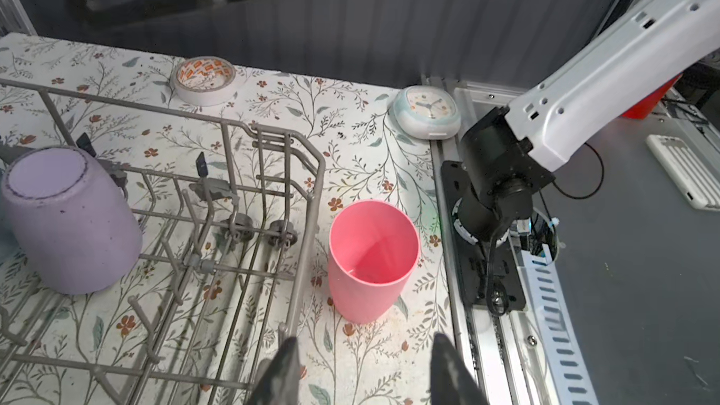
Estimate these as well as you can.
To close the gap between the lilac cup located at (x=77, y=232) and the pink cup located at (x=372, y=236) by moving only the pink cup located at (x=372, y=236), which way should the arm slide it in the image, left or right?
(A) left
(B) right

(A) left

Suppose the lilac cup located at (x=77, y=232) and the pink cup located at (x=372, y=236) switched positions. On which side of the lilac cup located at (x=77, y=232) would the pink cup located at (x=372, y=236) then be, left or right?
(A) right
(B) left

(B) left

